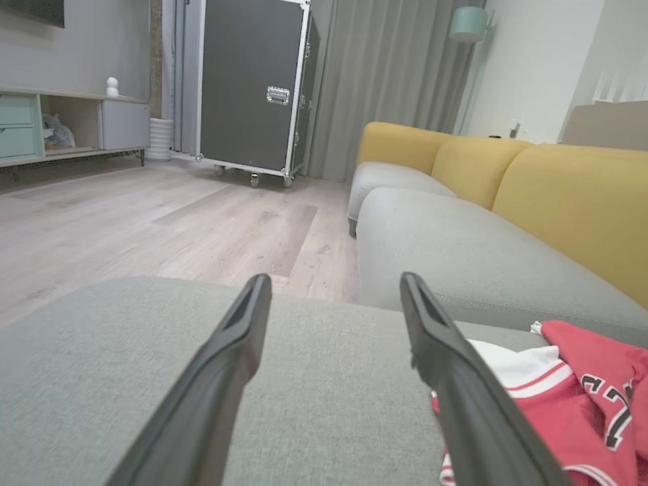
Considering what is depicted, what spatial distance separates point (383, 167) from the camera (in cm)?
228.3

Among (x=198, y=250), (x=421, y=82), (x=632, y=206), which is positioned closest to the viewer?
(x=632, y=206)

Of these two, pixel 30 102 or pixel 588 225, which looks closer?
pixel 588 225

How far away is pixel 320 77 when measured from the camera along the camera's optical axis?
131.00 inches

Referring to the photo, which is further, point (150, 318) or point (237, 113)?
point (237, 113)

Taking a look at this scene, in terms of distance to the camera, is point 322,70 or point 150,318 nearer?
point 150,318

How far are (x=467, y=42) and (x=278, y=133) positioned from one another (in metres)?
2.17

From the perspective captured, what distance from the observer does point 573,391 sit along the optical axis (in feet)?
0.89

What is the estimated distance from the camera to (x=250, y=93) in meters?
2.37

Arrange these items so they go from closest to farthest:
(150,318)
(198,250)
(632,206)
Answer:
(150,318)
(632,206)
(198,250)

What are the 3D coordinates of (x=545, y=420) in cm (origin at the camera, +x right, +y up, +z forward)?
(16.9, -13.5, 23.6)

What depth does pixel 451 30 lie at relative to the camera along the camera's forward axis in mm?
2772

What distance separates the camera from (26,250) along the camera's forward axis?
3.696ft

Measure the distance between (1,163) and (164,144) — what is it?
146.0 centimetres

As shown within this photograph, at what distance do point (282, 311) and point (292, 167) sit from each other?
2396 mm

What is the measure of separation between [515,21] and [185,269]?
283.5 centimetres

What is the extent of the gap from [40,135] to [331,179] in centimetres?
244.6

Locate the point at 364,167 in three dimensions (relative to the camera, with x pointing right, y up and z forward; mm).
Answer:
(275, 508, 2260)

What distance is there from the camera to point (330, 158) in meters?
3.54

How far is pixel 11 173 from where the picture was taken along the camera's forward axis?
1.93m

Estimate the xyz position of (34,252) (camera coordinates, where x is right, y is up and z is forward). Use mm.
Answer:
(-992, -33, 1126)

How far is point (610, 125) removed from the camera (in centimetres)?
132.8

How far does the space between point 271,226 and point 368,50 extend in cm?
239.2
